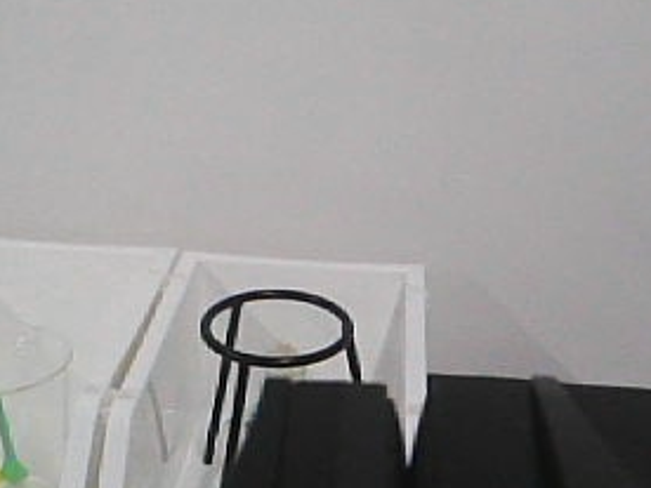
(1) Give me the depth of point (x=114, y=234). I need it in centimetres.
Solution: 81.8 cm
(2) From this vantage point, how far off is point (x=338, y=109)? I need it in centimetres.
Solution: 76.7 cm
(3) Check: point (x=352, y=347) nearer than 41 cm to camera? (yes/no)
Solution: no
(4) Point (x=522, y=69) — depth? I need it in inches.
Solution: 29.3 in
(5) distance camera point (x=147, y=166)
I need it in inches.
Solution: 31.3 in
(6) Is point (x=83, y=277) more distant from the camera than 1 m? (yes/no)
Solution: no
